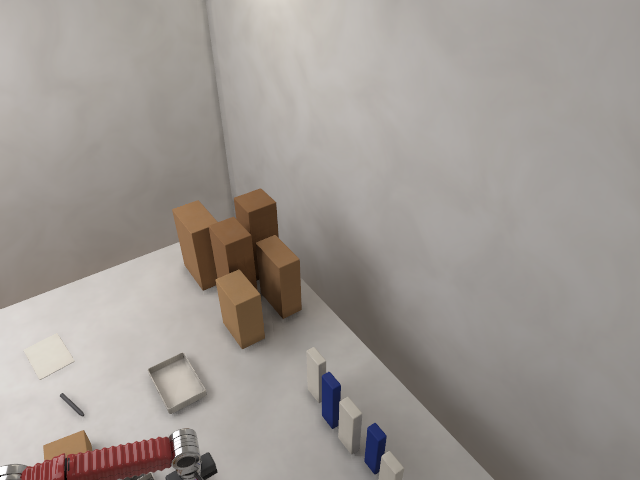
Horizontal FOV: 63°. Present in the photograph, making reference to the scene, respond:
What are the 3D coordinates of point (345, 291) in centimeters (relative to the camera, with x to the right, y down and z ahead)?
(13.8, 27.9, 281.4)

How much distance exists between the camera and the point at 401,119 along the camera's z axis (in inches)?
75.43

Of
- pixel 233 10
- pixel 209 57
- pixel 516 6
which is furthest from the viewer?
pixel 209 57

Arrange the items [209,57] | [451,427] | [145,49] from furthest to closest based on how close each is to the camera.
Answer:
[209,57], [145,49], [451,427]

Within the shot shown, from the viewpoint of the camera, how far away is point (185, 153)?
341.6 centimetres

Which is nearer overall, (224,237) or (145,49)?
(224,237)

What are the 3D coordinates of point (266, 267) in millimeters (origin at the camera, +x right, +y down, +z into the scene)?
(-227, 117, 2204)

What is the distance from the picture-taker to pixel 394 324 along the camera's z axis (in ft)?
8.20

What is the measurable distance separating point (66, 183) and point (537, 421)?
2760mm

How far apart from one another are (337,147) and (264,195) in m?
0.40

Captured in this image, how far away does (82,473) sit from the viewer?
1.22 m

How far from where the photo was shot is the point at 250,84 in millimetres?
2878

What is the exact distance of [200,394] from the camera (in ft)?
6.37

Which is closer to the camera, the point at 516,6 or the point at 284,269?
the point at 516,6

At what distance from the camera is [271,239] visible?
222.7 cm

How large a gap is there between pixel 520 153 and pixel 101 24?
2.29 m

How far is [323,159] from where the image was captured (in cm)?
250.1

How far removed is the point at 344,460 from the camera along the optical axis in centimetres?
176.6

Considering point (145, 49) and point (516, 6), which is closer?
point (516, 6)

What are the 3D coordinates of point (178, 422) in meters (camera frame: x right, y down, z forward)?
(-0.512, 0.661, 1.882)

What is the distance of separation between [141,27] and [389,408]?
2.37 meters

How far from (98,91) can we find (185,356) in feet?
5.54

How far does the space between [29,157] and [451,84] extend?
2368 mm
